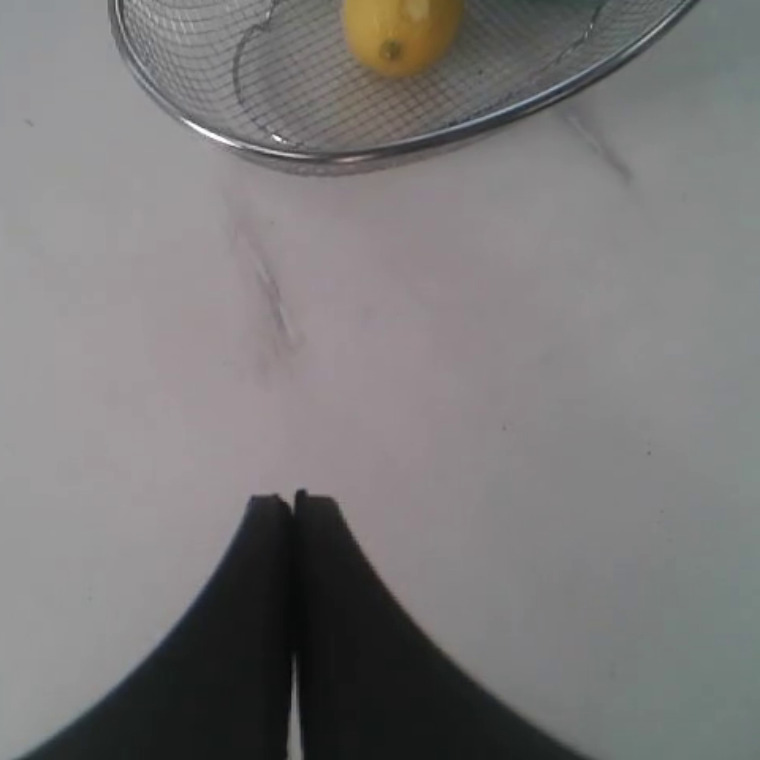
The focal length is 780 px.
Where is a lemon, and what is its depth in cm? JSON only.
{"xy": [402, 32], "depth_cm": 35.5}
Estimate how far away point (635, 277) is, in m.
0.354
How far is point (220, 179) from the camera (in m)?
0.389
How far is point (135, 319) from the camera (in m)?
0.356
